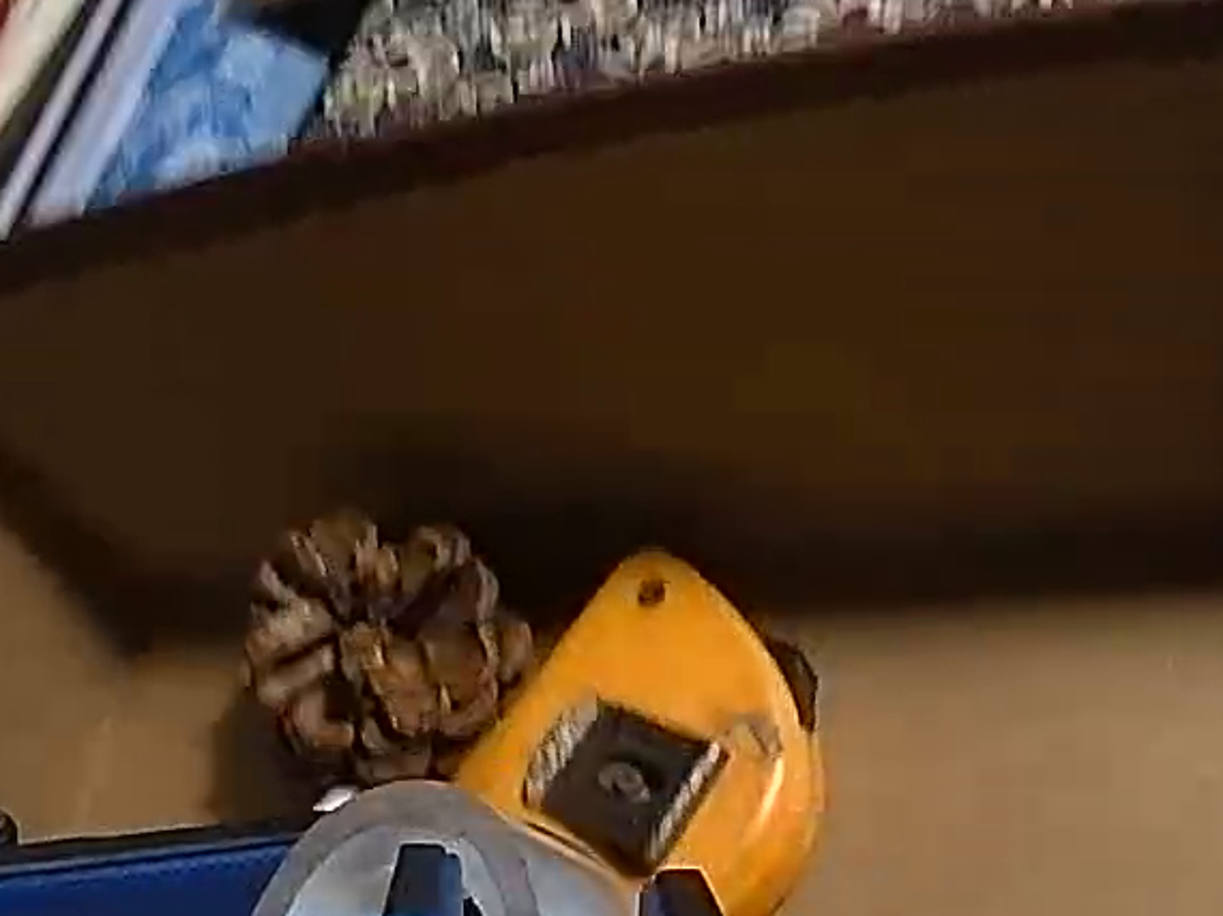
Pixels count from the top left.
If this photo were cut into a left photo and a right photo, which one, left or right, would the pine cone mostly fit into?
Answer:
left
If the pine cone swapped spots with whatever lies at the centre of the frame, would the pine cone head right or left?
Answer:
right
